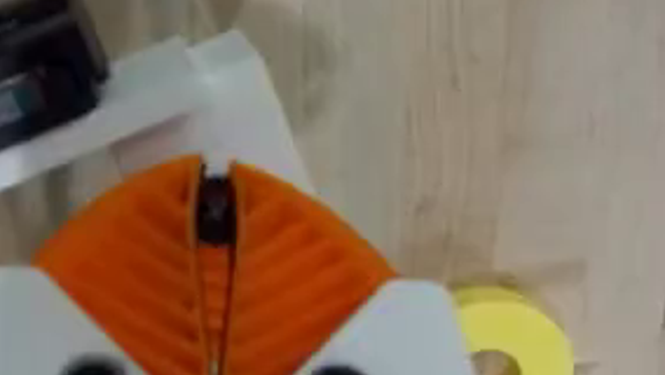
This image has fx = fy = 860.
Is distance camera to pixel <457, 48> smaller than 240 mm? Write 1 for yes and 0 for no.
0

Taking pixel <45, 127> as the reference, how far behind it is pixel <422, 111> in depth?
Approx. 225 mm

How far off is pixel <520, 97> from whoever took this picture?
Approx. 405 mm

